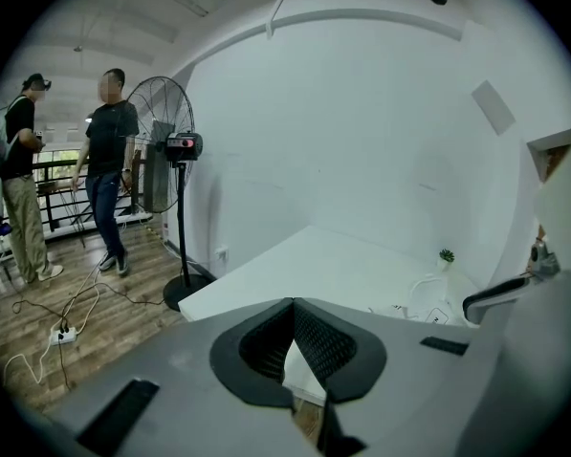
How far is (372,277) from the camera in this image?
0.301 m

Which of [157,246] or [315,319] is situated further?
[157,246]

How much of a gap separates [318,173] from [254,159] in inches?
14.37

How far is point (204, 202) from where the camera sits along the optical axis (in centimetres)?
98.1

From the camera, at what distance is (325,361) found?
0.216ft

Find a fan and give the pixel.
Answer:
(163,128)

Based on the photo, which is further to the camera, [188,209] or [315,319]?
[188,209]

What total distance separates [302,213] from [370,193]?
12.28 inches

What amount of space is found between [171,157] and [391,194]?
3.438 feet

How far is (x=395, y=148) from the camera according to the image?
0.451 m

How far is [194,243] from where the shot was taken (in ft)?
3.712

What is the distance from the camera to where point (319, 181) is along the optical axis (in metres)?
0.615

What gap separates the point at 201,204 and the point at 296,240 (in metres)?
0.900

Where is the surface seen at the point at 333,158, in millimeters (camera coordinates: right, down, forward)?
(205, -305, 570)

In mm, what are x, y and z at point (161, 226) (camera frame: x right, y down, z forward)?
(-1716, -34, 1655)

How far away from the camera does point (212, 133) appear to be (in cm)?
84.8

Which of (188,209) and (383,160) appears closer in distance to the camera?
(383,160)

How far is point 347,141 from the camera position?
529mm
